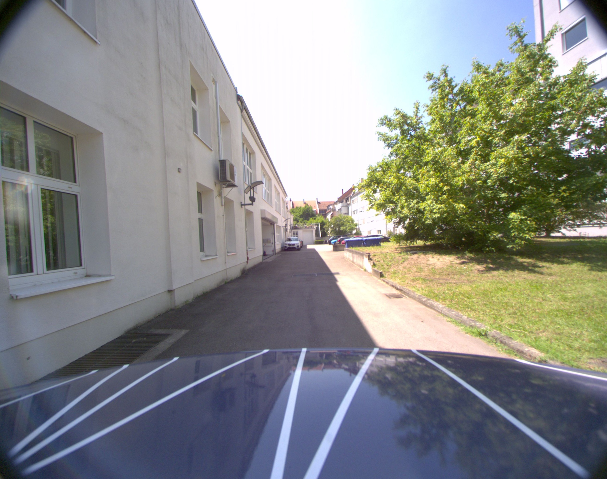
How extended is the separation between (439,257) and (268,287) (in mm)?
6592

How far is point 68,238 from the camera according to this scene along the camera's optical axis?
3.32 meters

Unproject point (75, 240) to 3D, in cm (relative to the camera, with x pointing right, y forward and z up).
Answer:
(-355, 329, 2)

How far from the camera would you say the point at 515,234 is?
6.50 metres

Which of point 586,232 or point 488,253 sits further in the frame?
point 586,232

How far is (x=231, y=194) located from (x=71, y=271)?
6398 mm

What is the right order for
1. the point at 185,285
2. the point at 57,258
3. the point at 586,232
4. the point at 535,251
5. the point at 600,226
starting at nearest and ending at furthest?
the point at 57,258 → the point at 185,285 → the point at 535,251 → the point at 600,226 → the point at 586,232

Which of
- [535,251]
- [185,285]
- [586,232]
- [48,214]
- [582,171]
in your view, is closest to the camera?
[48,214]

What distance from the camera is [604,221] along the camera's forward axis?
11653mm

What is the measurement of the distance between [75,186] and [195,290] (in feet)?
11.4

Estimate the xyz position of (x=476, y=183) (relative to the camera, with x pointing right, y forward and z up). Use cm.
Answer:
(596, 738, 202)

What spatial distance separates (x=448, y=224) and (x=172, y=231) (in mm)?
9054

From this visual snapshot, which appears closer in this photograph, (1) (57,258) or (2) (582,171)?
(1) (57,258)

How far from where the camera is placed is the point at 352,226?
180 ft

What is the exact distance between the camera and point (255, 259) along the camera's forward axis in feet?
43.9

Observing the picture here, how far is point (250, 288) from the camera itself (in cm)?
768

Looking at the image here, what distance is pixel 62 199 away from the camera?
10.3 feet

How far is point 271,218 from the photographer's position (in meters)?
17.7

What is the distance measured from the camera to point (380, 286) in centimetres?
724

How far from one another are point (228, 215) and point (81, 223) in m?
5.99

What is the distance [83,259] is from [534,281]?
9309mm

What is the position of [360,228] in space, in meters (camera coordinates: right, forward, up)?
(14.79, 56.05, 3.52)

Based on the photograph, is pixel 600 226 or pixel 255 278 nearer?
pixel 255 278
